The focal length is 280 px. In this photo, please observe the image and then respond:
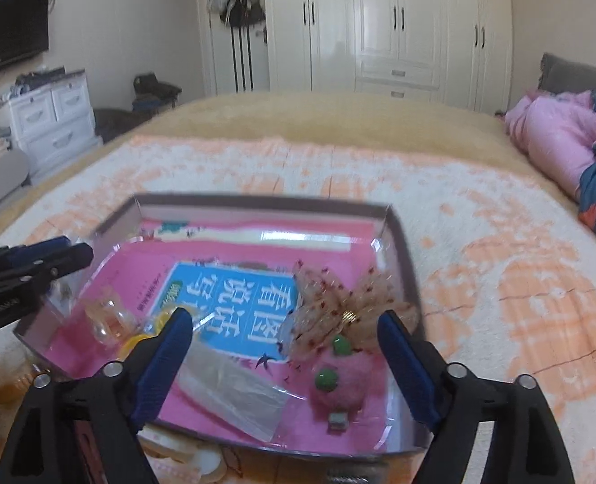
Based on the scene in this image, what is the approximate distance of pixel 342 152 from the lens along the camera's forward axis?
1.565 feet

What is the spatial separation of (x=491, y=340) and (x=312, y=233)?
20.1cm

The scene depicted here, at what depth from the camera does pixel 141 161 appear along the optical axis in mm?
495

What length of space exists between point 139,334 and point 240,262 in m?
0.113

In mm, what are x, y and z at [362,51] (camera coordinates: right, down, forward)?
(590, -1681, 1975)

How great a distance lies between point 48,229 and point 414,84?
2.663 m

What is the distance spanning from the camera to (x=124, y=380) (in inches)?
2.42

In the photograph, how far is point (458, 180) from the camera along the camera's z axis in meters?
0.404

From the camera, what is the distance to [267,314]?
0.669 feet

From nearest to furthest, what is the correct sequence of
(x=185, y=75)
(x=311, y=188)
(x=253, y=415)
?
(x=253, y=415) < (x=311, y=188) < (x=185, y=75)

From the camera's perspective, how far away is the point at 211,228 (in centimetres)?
29.5

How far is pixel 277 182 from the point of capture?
0.385 meters

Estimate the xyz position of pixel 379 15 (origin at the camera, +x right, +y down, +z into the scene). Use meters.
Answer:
(0.744, -1.966, 1.722)

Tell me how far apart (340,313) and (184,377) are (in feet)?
0.353

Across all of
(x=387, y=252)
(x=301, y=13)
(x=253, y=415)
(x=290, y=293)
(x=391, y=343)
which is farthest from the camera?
(x=301, y=13)

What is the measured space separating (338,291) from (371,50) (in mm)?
2541

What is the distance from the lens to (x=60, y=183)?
1.456 ft

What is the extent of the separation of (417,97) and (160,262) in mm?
2596

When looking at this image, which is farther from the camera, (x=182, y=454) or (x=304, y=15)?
(x=304, y=15)

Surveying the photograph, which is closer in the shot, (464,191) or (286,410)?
(286,410)

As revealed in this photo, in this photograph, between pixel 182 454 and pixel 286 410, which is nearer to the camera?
pixel 182 454

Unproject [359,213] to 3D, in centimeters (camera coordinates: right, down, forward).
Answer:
(6.2, -2.9, 27.4)

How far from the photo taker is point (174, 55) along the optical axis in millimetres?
2150
